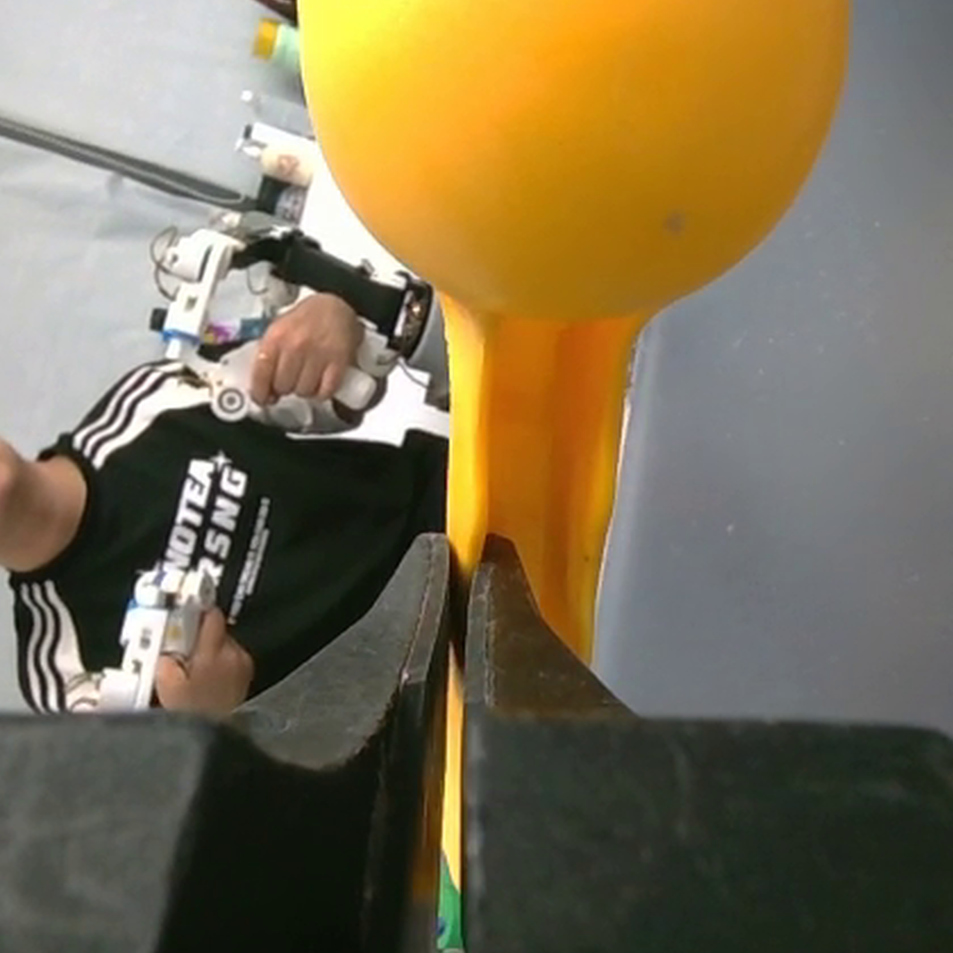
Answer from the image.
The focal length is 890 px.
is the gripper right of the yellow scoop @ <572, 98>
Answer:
no
